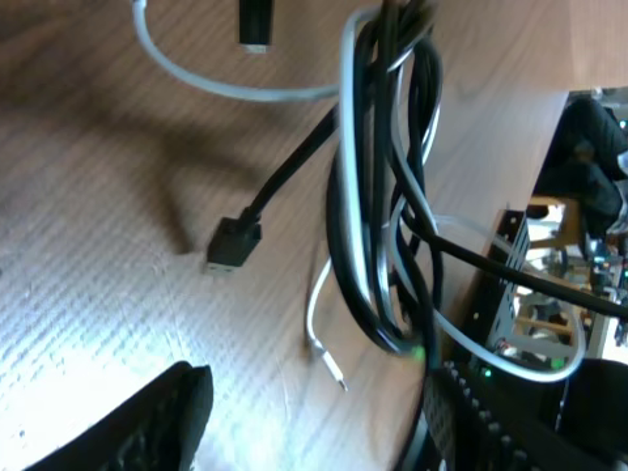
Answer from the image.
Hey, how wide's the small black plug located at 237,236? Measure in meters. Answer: 0.017 meters
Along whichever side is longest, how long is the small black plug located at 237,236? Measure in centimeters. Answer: 2.4 centimeters
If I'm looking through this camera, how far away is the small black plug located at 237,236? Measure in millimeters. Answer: 182 millimeters
